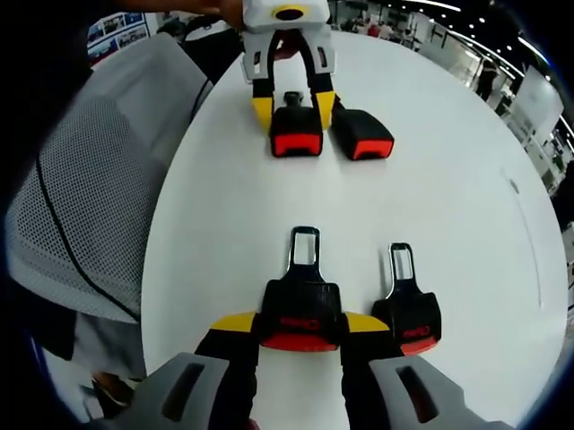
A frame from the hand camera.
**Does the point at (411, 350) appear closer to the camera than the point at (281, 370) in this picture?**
Yes

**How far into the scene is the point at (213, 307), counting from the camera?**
13.0 cm

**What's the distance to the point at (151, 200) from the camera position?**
18.7 cm

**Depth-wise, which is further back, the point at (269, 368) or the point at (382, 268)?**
The point at (382, 268)

